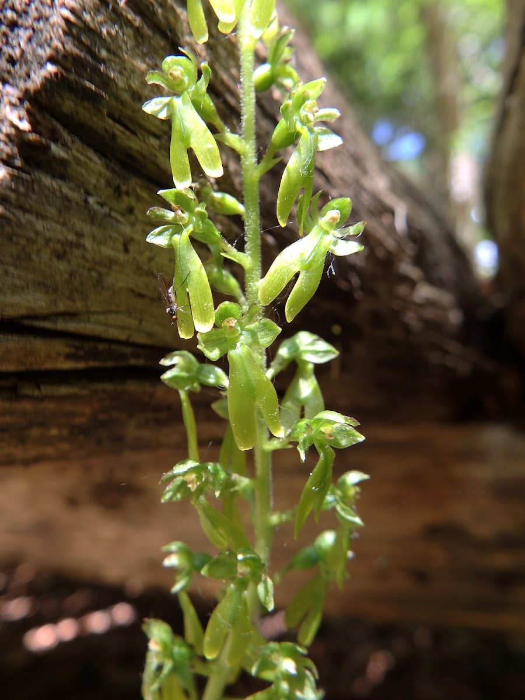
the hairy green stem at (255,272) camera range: 6.9 cm.
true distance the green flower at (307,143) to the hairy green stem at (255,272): 1.3 cm.
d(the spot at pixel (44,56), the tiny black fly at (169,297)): 2.6 cm.
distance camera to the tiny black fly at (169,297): 7.7 cm.
